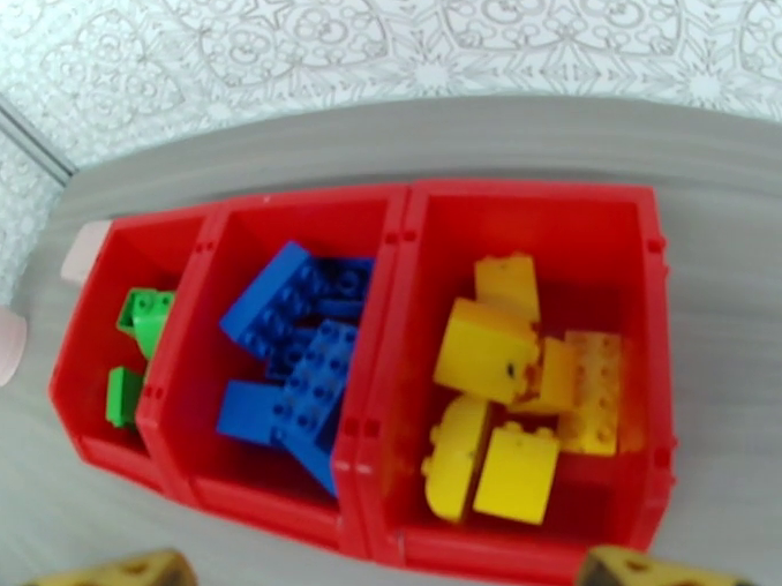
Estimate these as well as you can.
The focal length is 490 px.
On a slide of this picture viewed from its printed side, which way from the yellow brick at (453, 463) is the blue lego at (284, 292), right or left?
(1) left (2) right
(1) left
In a per-half count of items, which half's total, left or right, does the yellow lego at (517, 475) not add to?
(1) right (2) left
(2) left
If something were placed exactly halfway between the blue lego at (284, 292) and the yellow brick at (453, 463), would it appear to the left of the blue lego at (284, 292)?
(1) no (2) yes
(1) no
